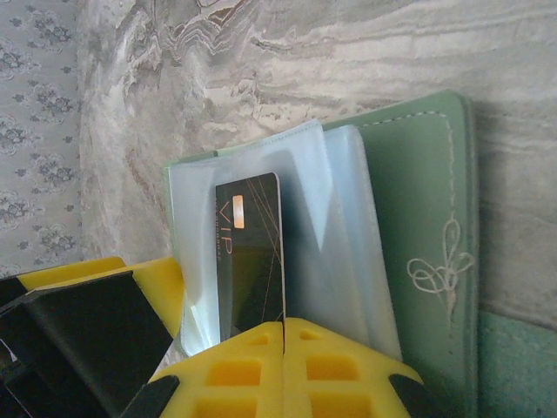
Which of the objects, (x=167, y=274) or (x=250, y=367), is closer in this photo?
(x=250, y=367)

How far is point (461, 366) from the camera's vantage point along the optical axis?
64 millimetres

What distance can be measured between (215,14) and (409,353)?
0.496ft

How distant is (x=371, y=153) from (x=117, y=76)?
30.3cm

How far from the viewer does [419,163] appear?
0.228 ft

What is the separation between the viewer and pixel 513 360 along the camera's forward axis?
2.38 inches

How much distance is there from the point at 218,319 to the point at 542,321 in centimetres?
11.0

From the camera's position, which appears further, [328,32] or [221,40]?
[221,40]

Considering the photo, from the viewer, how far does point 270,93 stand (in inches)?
4.64

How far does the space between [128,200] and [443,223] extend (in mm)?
271

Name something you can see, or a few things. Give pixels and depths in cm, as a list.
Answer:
- card holder [418, 219]: 7.0 cm

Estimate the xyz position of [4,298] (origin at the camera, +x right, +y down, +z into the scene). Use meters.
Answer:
(-0.162, 0.052, 0.198)

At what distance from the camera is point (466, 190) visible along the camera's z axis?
6.2 centimetres

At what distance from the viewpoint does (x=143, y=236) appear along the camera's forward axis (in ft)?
0.83

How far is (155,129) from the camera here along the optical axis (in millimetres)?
221

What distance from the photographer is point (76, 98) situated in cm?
57.0

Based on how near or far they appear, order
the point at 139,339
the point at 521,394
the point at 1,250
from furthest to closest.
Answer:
1. the point at 1,250
2. the point at 139,339
3. the point at 521,394

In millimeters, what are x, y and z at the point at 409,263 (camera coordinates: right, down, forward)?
(28, 12, 72)
